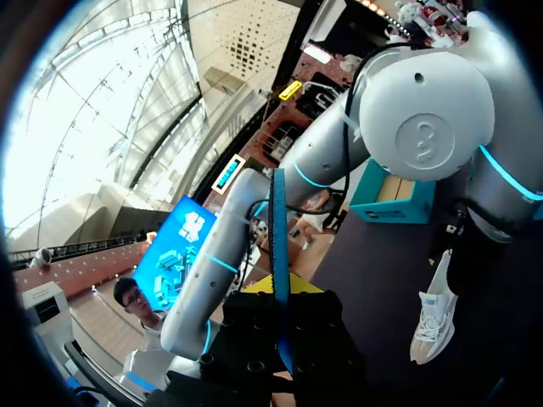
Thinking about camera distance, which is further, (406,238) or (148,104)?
(148,104)

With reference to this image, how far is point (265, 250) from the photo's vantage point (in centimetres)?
311.4

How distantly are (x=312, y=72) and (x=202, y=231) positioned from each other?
6584mm

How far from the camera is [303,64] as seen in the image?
5.000 m

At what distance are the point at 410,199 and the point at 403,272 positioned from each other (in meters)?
0.240

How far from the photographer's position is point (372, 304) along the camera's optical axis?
1.636 feet

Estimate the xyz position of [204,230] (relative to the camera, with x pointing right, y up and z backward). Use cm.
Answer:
(-67.7, -18.4, -141.6)

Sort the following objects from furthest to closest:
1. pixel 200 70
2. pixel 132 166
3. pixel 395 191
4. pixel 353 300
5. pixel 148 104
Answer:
pixel 200 70 > pixel 132 166 > pixel 148 104 > pixel 395 191 > pixel 353 300

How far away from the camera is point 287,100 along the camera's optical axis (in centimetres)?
549.2

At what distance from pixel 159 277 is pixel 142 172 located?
17.019 ft

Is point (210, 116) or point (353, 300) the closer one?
point (353, 300)

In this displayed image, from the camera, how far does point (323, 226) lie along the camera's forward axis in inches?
87.24

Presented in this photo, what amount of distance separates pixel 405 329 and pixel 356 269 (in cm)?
38.1

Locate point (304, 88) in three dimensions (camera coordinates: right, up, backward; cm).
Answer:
(67.5, 389.6, -483.1)

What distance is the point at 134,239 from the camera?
4398 mm

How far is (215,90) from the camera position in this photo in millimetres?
5051

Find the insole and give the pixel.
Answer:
[277, 246]

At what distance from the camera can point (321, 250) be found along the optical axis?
97.50 inches
